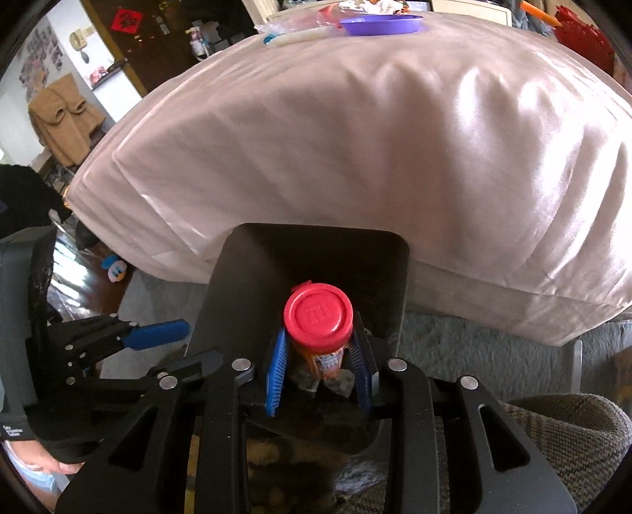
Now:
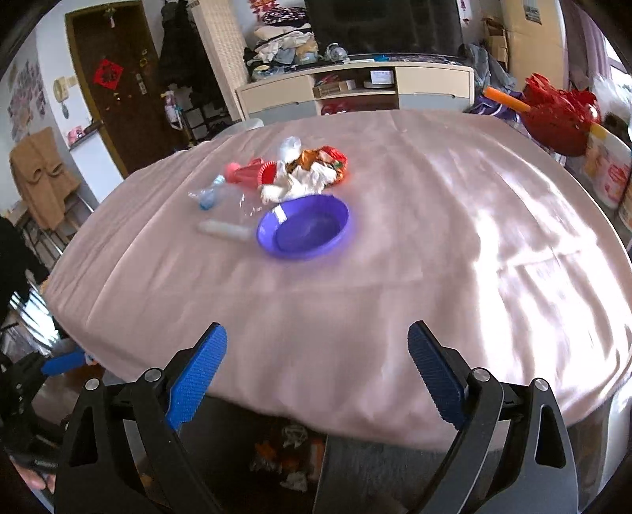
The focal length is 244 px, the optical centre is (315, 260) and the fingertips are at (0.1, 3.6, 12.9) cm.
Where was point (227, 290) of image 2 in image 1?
[309, 49]
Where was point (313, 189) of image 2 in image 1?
[385, 12]
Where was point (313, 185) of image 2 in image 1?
[383, 10]
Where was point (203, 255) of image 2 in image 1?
[274, 52]
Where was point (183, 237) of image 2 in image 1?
[248, 56]
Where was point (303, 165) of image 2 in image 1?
[371, 2]
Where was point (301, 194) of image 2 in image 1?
[375, 12]
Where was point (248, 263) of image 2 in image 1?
[328, 40]
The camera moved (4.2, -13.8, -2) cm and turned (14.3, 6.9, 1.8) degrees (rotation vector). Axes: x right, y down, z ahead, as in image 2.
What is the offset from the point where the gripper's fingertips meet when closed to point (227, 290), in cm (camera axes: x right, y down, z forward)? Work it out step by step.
Same point in image 1: (309, 49)
Lens distortion: too large to triangulate
Depth by eye ~ 17.7 cm
Right of the camera ~ -6.7 cm
Down from the camera ~ 2.3 cm
Offset = (right, down, depth) - fingertips = (-6.7, 2.3, 17.7) - (0.1, 3.6, 12.9) = (-6.8, -1.3, 4.8) cm
Between the fingers? no
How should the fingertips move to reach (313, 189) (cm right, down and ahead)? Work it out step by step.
Same point in image 1: (385, 12)
Lens distortion: too large to triangulate
Depth by eye ~ 21.8 cm
Right of the camera ~ -0.1 cm
Down from the camera ~ -6.5 cm
Offset = (right, down, depth) - fingertips = (-0.1, -6.5, 21.8) - (0.1, 3.6, 12.9) = (-0.2, -10.1, 8.9) cm
Between the fingers? no
